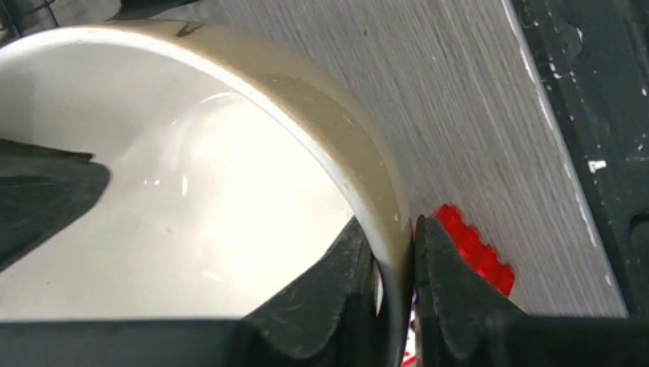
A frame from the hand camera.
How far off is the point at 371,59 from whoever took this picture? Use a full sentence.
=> Along the camera's viewing axis, the point at 371,59 is 0.33 m out.
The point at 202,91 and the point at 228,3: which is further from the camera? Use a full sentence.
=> Of the pair the point at 202,91 and the point at 228,3, the one farther out is the point at 228,3.
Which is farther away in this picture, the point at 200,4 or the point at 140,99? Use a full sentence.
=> Out of the point at 200,4 and the point at 140,99, the one further from the camera is the point at 200,4.
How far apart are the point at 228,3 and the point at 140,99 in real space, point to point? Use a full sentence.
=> The Euclidean distance from the point at 228,3 to the point at 140,99 measures 0.22 m.
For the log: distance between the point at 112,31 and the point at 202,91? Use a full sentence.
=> The vector from the point at 112,31 to the point at 202,91 has a length of 0.05 m.
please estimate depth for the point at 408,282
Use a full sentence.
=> In camera coordinates, the point at 408,282 has a depth of 0.12 m.
